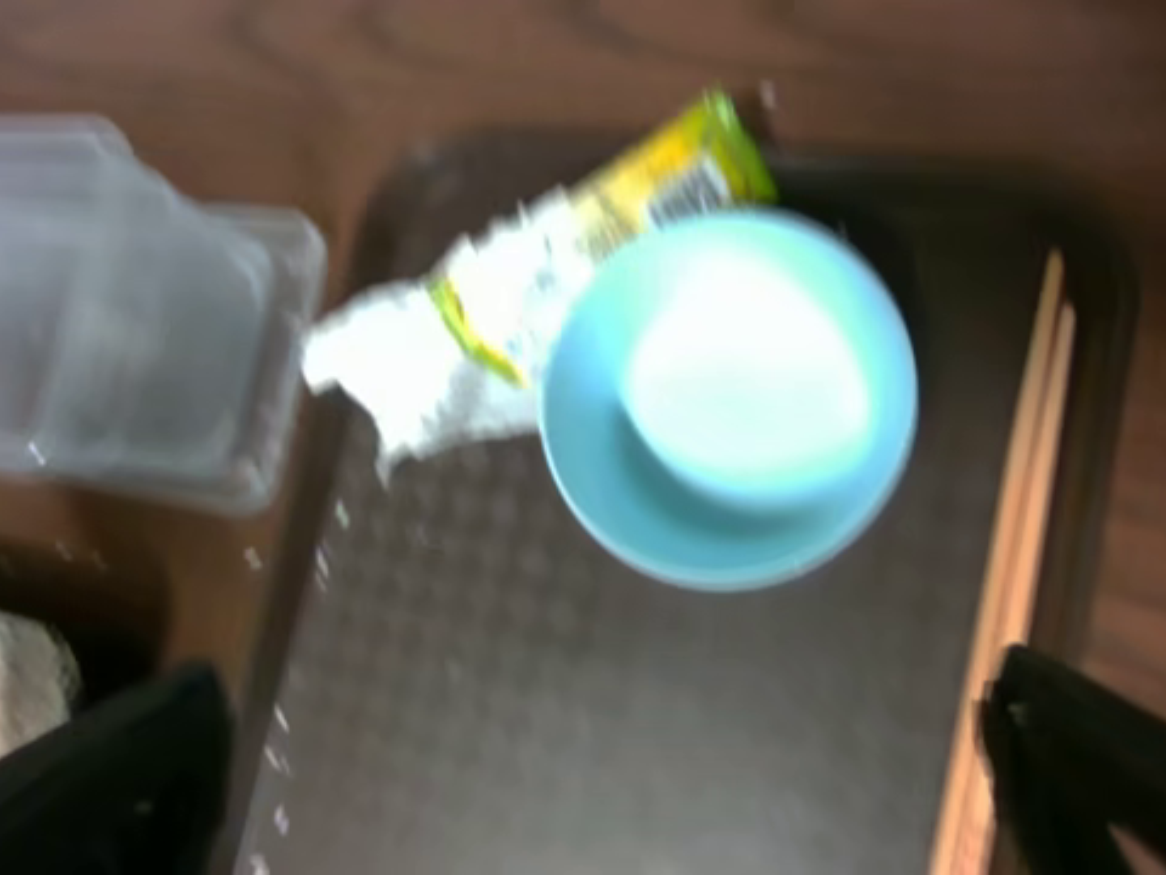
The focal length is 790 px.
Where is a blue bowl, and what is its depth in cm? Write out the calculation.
Position in the image: (715, 545)
Edge pixels: (550, 462), (908, 343)
Apparent span = √((908 − 550)² + (462 − 343)²) = 377 px
Physical span ≈ 11.9 cm
Distance from the camera = focal length × physical span ÷ apparent span = 790 × 11.9 ÷ 377 = 24.9 cm
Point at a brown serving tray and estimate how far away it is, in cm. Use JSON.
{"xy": [547, 715], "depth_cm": 29.9}
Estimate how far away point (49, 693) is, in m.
0.378
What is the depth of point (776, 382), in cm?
29.0
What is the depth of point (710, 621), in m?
0.285
